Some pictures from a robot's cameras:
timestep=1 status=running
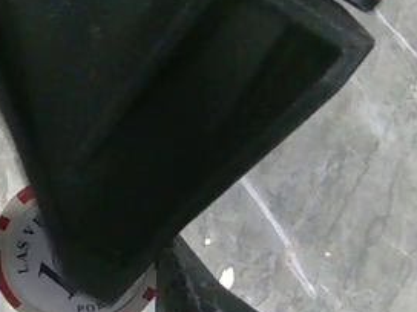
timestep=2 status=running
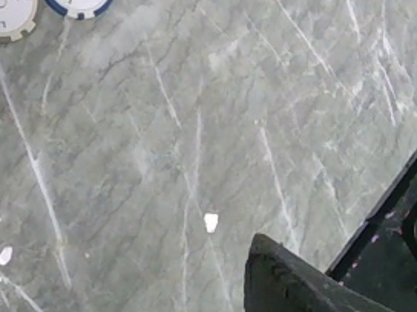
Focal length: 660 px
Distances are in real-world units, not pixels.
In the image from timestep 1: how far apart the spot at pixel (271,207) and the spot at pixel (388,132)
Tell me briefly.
About 5.0 centimeters apart.
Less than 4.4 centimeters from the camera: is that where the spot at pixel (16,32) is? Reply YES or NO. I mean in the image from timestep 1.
NO
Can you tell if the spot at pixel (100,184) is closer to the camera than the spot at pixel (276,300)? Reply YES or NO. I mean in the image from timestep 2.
NO
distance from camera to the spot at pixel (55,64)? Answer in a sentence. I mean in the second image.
I'd say 28.8 centimeters.
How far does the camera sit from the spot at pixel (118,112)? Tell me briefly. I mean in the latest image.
30.6 centimeters or so.
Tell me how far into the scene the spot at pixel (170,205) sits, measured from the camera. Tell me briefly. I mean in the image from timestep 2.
31.9 centimeters from the camera.
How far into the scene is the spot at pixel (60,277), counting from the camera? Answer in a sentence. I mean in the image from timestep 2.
It's 28.3 centimeters away.
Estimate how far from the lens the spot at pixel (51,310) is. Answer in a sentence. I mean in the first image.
I'd estimate 15.0 centimeters.
